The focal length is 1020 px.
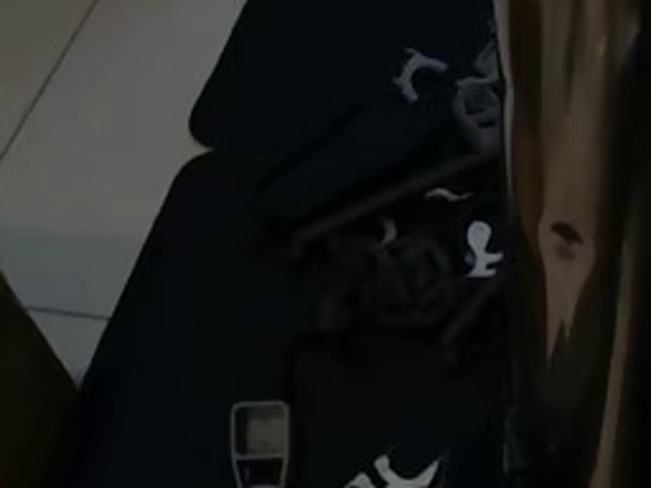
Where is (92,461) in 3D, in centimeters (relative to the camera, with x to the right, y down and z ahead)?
(-17.5, 16.9, 83.1)

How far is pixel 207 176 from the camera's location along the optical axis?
3.294 feet

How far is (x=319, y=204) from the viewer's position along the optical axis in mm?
929

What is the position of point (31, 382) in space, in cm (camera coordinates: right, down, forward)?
(-20.7, 10.2, 79.5)

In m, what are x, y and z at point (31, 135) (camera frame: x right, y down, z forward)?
(-0.273, -0.100, 1.069)

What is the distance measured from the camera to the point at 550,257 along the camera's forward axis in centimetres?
6.6

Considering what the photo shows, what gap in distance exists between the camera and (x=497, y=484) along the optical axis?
3.21 inches

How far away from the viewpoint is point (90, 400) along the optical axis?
866mm

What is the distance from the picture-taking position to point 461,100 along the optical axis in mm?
1005

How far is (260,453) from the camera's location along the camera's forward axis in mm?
791

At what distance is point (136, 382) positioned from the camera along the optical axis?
87.0 centimetres

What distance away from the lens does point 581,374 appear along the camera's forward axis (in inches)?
2.72
